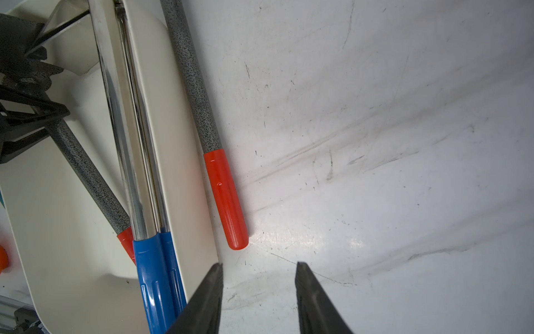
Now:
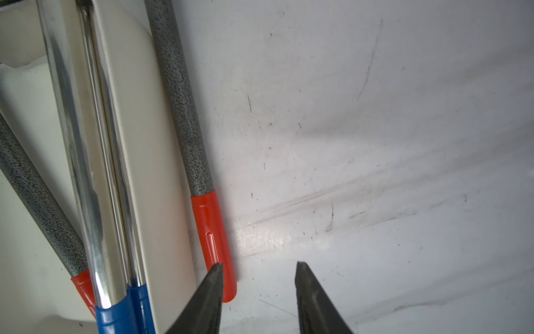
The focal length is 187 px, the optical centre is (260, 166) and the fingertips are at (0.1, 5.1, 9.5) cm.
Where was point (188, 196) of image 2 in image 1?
[202, 157]
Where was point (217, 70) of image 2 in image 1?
[219, 47]
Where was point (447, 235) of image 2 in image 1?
[458, 171]
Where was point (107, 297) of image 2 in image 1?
[141, 234]
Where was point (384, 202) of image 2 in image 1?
[383, 144]
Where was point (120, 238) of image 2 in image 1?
[150, 189]
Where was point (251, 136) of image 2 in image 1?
[251, 99]
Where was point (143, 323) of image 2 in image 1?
[170, 264]
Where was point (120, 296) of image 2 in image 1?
[150, 233]
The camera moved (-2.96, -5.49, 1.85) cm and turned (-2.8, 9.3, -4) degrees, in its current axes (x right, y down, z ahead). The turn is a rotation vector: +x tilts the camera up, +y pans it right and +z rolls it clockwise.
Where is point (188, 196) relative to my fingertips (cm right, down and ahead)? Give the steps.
Match in image 1: (202, 157)
Lens distortion: small
Corrected for the turn = (202, 157) rotated by (2.8, -9.3, 4) degrees = (168, 141)
Disparity in y = 141 - 196 = -55 px
Pixels from centre = 141 - 166 = -25 px
Depth = (focal length × move down - pixels from centre × move ahead) / disparity = (187 × (-5.49) - (-25) × 1.85) / (-55) = (-1026.63 - (-46.25)) / (-55) = -980.38 / (-55) = 17.8 cm
Right of the camera ≈ -6.8 cm
Down from the camera ≈ 2.7 cm
Offset = (right, down, depth) - fingertips = (-6.8, 2.7, 17.8) - (0.1, 5.1, 9.5) = (-6.9, -2.4, 8.3) cm
Would closing now pinch that exact spot? no
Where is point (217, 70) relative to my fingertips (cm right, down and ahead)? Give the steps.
Match in image 1: (219, 47)
Lens distortion: small
Corrected for the turn = (219, 47) rotated by (2.8, -9.3, 4) degrees = (193, 24)
Disparity in y = 24 - 70 = -46 px
Pixels from centre = 24 - 166 = -142 px
Depth = (focal length × move down - pixels from centre × move ahead) / disparity = (187 × (-5.49) - (-142) × 1.85) / (-46) = (-1026.63 - (-262.7)) / (-46) = -763.93 / (-46) = 16.6 cm
Right of the camera ≈ -3.8 cm
Down from the camera ≈ -8.1 cm
Offset = (right, down, depth) - fingertips = (-3.8, -8.1, 16.6) - (0.1, 5.1, 9.5) = (-3.9, -13.2, 7.1) cm
Would closing now pinch that exact spot? no
